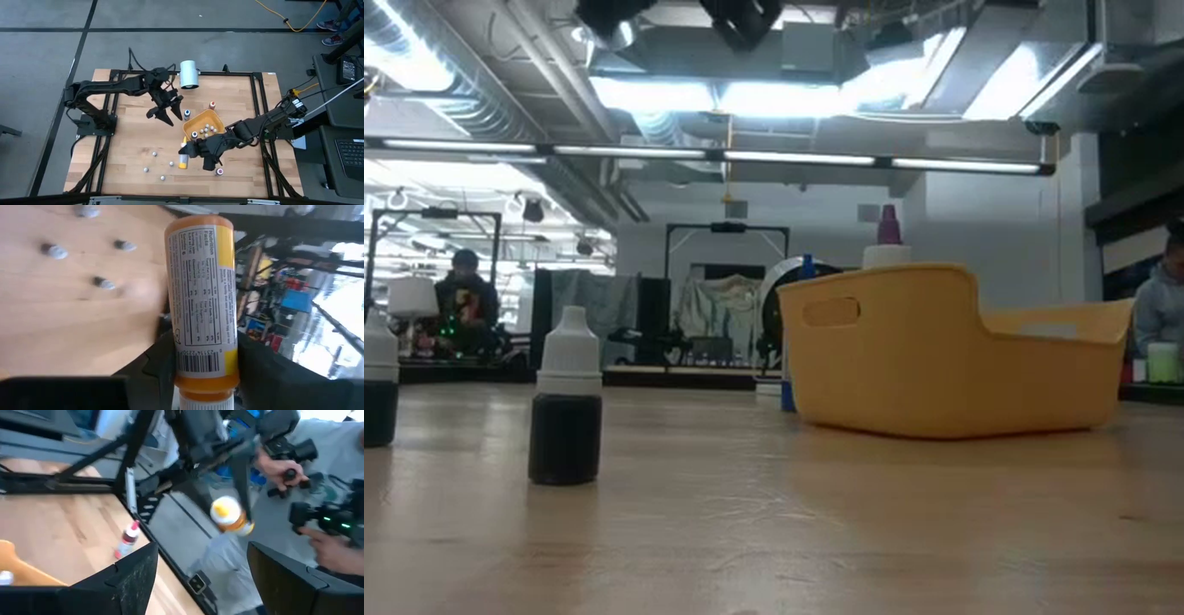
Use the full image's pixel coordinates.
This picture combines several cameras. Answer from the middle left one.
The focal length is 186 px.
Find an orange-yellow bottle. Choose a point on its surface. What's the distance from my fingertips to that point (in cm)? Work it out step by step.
Where the fingertips would meet: at (199, 338), depth ≈ 10.9 cm
Orange-yellow bottle: at (200, 295), depth ≈ 8.1 cm
Forward = object depth − fingertip depth = 8.1 − 10.9 = -2.8 cm
Right of the fingertips ≈ -0.2 cm
Down from the fingertips ≈ -2.3 cm
Total distance = √(forward² + right² + down²) = √((-2.8)² + (-0.2)² + (-2.3)²) = 3.6 cm
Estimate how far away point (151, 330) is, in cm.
59.9
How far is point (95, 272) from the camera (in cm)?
36.6
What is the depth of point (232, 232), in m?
0.09
